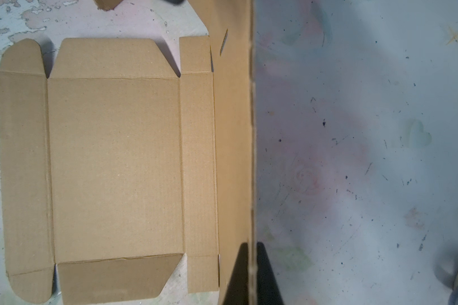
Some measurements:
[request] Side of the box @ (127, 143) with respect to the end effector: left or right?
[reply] Left.
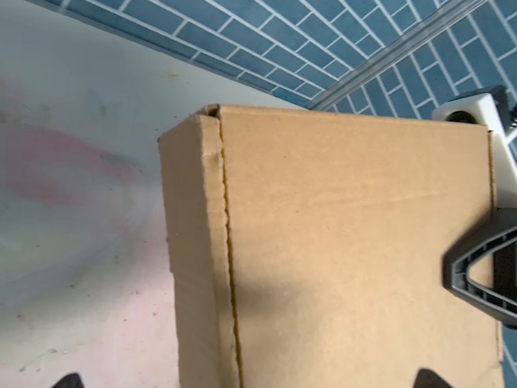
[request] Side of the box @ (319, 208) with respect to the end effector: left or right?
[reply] Right.
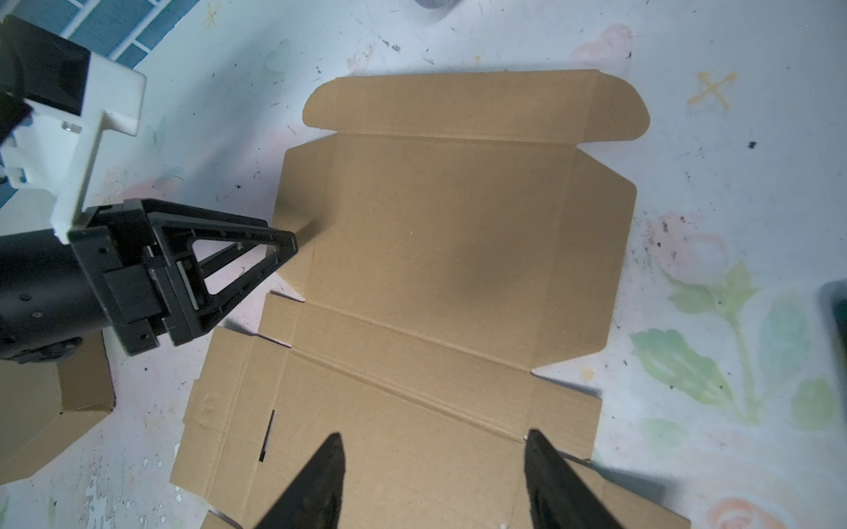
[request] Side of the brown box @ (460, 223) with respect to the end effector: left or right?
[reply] Right.
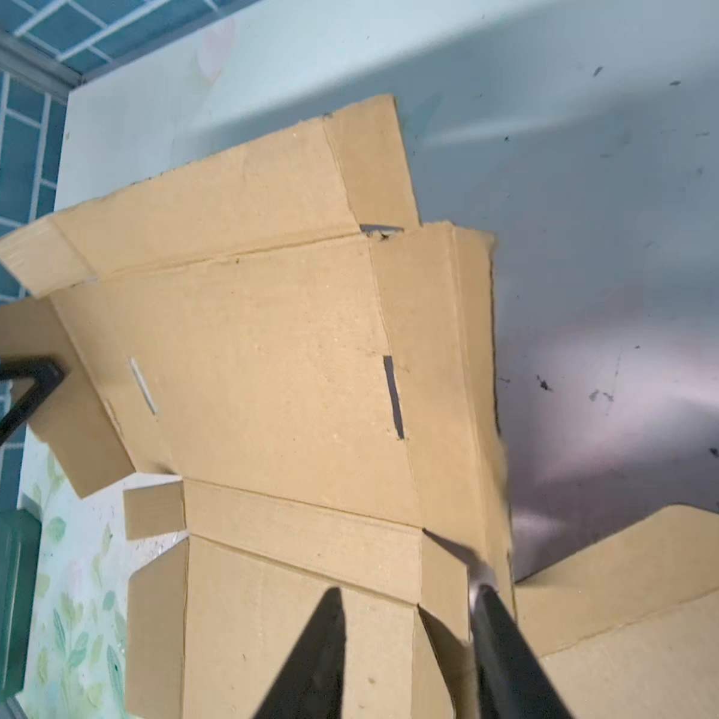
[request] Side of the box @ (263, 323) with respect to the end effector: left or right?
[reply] Left.
